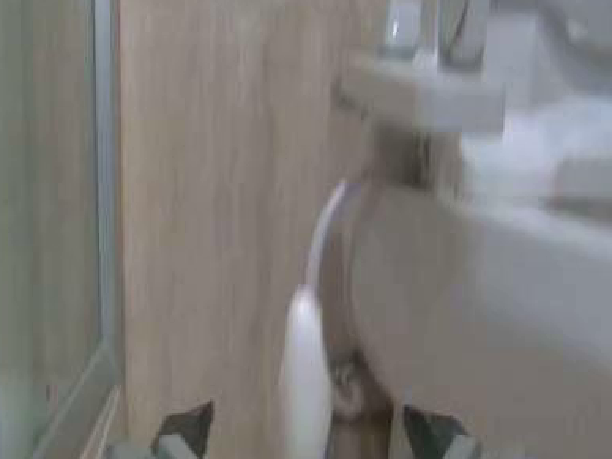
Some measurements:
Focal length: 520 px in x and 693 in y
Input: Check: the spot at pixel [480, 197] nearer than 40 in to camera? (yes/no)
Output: Yes
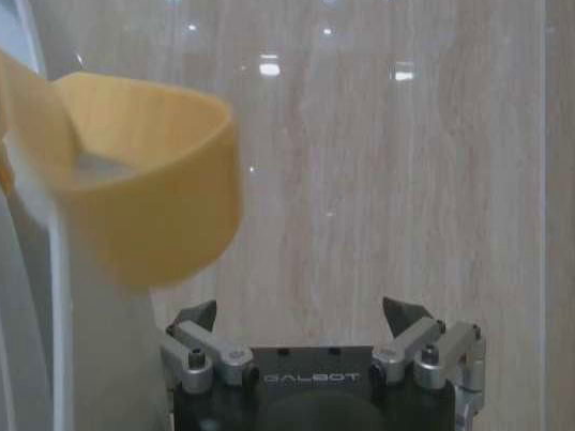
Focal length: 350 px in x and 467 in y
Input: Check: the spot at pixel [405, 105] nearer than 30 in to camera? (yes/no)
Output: Yes
